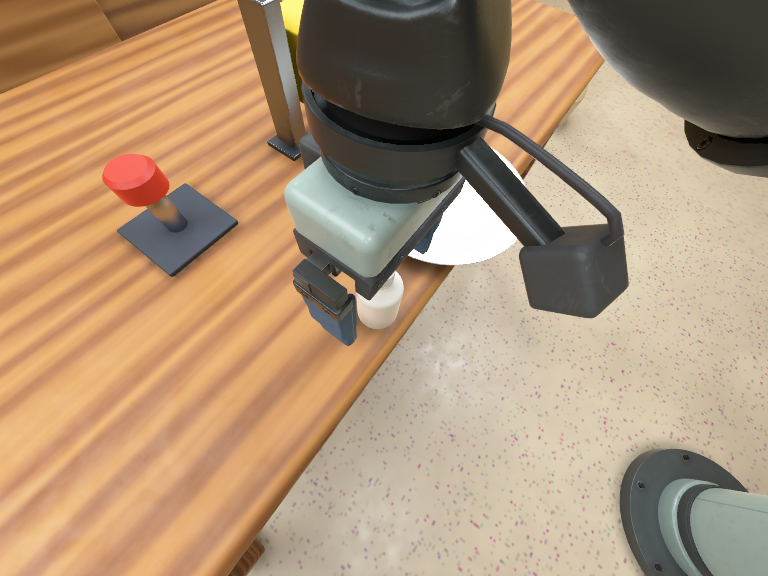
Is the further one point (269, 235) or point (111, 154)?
point (111, 154)

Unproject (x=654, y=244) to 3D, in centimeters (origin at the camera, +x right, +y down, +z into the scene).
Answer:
(138.6, -22.3, 153.1)

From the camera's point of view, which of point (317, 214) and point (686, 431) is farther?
point (686, 431)

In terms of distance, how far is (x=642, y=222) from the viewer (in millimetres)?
1591

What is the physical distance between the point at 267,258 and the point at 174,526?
0.949 feet

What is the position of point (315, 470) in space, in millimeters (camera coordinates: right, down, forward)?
(-234, 623, 1021)

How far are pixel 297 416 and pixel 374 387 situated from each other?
0.867 metres

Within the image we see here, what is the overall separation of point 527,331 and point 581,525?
672mm

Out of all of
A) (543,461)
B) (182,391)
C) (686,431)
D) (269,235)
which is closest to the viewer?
(182,391)

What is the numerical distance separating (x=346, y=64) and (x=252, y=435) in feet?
1.106

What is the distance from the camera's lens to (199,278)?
381 millimetres

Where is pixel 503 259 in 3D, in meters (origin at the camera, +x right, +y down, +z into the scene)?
(0.575, -0.137, 1.438)

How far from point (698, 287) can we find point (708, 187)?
29.78 inches

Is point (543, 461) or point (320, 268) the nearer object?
point (320, 268)

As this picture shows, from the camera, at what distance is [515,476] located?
1.048 meters

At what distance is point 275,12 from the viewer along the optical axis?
1.084 ft

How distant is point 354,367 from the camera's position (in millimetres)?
345

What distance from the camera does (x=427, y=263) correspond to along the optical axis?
41.1 cm

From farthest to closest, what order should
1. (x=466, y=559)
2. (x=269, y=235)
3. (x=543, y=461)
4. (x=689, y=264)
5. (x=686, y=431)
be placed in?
(x=689, y=264) → (x=686, y=431) → (x=543, y=461) → (x=466, y=559) → (x=269, y=235)

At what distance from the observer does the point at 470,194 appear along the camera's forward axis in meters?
0.463

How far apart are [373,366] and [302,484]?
900 mm

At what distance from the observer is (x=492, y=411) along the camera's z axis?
3.729ft

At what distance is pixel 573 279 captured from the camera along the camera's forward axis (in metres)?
0.089
